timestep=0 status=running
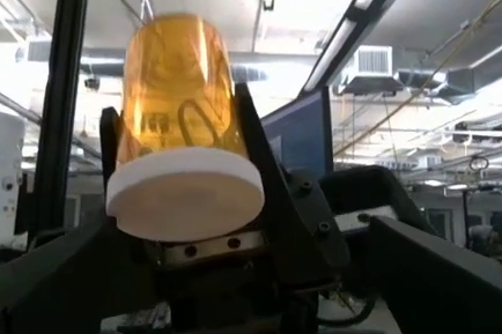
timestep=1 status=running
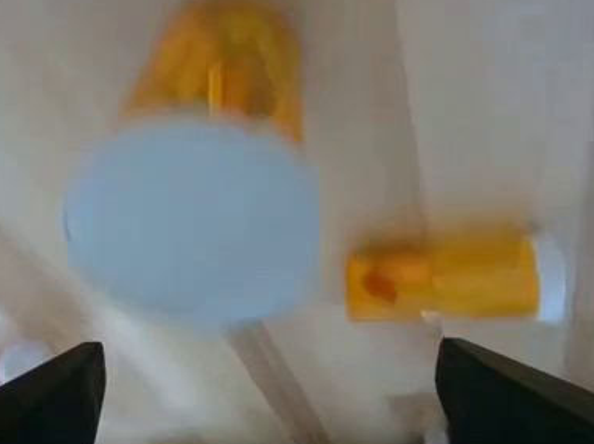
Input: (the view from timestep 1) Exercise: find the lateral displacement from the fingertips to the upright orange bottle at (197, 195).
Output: 15 millimetres to the left, more or less.
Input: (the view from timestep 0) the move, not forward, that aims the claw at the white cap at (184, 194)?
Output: You'd go 17 millimetres to the left and 15 millimetres up.
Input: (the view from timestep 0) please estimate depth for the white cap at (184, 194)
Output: Roughly 98 millimetres.
